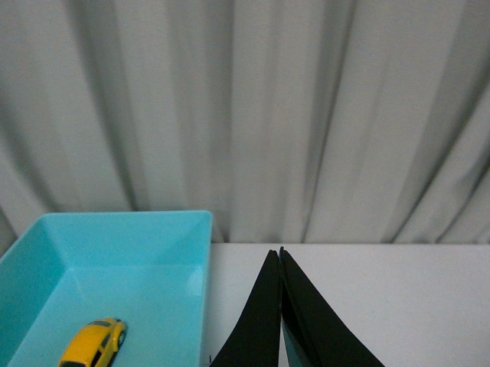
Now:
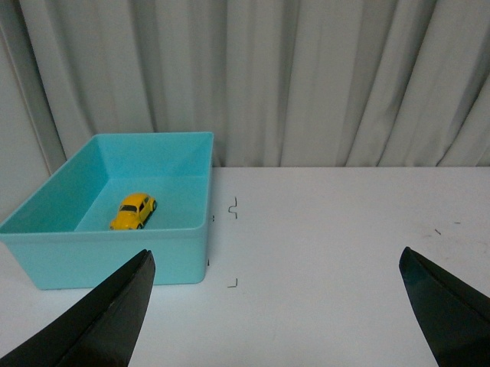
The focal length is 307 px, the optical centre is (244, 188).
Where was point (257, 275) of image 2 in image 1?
hidden
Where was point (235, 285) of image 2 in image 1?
hidden
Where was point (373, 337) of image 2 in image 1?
out of view
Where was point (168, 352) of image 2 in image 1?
out of view
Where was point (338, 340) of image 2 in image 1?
out of view
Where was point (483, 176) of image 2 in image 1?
out of view
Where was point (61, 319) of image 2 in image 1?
on the gripper
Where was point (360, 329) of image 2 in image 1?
out of view
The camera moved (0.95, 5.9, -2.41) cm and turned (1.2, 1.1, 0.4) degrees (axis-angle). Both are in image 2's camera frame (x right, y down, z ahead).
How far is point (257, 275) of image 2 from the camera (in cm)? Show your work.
In image 1: hidden, so can't triangulate
Depth by eye ≈ 43.2 cm
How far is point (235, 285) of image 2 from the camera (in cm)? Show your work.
In image 1: hidden, so can't triangulate
Depth by eye ≈ 41.7 cm
